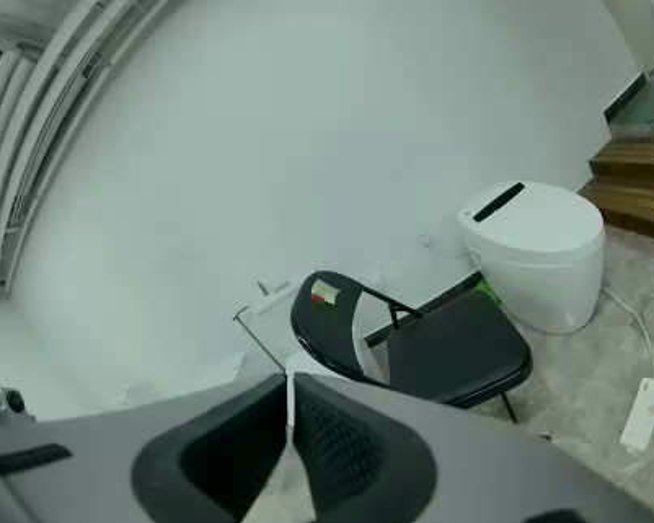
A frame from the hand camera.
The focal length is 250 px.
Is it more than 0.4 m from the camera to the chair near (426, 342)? yes
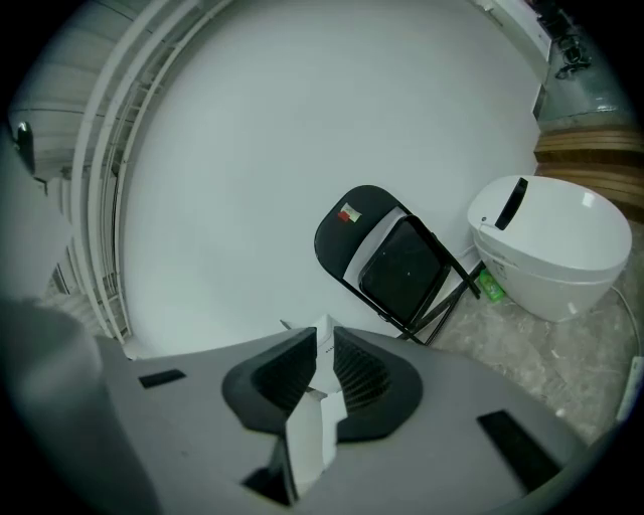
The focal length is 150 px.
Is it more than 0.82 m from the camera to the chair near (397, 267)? no
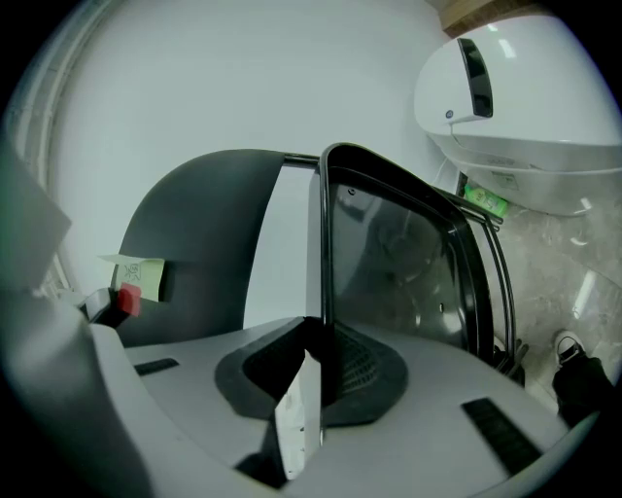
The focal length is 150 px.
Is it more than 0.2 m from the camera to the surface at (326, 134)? yes
